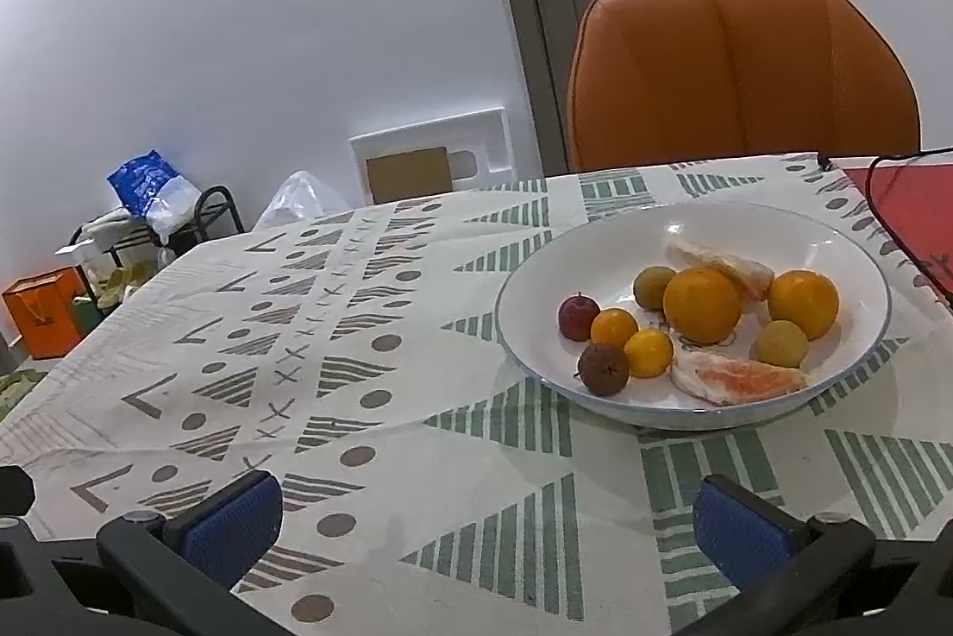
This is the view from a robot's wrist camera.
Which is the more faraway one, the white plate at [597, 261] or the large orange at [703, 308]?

The white plate.

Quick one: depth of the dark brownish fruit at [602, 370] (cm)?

About 30.0 cm.

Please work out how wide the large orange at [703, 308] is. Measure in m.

About 0.041 m.

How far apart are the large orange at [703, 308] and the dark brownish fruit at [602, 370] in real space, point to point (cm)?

About 6.4 cm.

